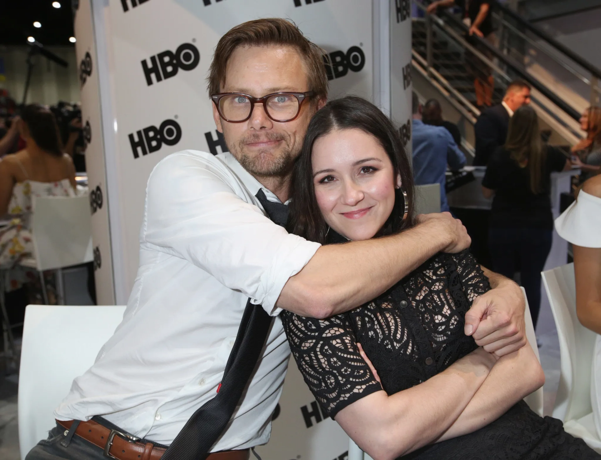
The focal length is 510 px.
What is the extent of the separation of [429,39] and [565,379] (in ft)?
22.1

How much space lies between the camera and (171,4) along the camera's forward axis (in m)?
2.12

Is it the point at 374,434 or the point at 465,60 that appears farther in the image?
the point at 465,60

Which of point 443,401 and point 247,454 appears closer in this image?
point 443,401

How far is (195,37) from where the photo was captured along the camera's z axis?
213 centimetres

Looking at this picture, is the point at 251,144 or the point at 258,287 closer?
the point at 258,287

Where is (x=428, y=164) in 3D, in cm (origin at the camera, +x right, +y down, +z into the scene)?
(101, -52, 408)

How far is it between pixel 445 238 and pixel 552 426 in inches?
22.9

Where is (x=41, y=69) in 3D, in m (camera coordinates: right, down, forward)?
(-6.08, -3.76, 12.09)

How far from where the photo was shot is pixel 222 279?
111 centimetres

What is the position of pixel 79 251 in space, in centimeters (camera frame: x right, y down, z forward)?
(-179, 18, 417)

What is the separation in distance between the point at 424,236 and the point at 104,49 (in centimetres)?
182

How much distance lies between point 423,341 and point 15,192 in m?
4.00

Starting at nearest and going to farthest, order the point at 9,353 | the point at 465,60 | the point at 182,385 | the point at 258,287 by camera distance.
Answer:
the point at 258,287
the point at 182,385
the point at 9,353
the point at 465,60

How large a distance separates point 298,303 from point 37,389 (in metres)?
0.97

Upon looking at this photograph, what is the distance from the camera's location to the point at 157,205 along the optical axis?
122 centimetres

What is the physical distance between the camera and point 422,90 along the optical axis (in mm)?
7363

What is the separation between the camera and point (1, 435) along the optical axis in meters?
3.04

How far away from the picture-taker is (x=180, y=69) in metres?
2.17

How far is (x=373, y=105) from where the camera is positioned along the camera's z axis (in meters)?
1.46

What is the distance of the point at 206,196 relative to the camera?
115 cm

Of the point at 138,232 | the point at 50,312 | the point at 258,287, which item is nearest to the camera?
the point at 258,287

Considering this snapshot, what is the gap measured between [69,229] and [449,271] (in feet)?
11.3
